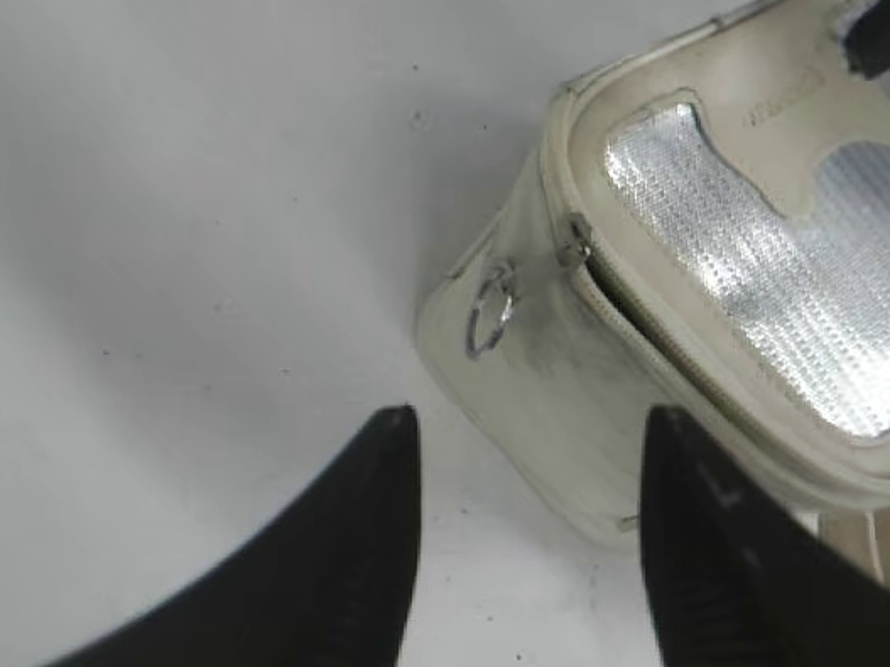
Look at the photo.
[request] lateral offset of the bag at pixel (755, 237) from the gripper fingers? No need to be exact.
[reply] right 6 cm
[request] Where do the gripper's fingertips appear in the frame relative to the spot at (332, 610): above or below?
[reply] above
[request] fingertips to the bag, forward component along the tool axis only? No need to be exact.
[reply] 12 cm
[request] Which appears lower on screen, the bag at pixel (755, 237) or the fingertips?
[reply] the fingertips
